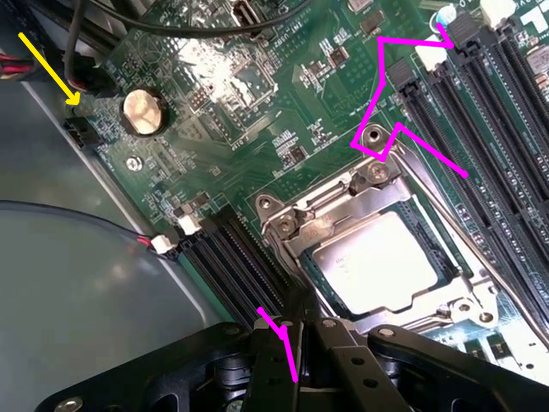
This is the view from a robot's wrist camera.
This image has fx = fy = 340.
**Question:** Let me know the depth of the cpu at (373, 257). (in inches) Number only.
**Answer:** 5.7

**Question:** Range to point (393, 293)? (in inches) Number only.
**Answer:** 5.9

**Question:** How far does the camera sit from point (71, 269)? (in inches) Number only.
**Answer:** 5.4

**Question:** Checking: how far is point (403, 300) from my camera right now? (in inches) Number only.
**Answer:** 5.9

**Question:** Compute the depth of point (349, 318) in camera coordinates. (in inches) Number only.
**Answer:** 6.4

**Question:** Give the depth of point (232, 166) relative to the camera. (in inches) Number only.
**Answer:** 6.2

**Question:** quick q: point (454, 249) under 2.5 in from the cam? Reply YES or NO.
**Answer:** NO.

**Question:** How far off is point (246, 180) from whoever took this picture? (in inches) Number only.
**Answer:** 6.2

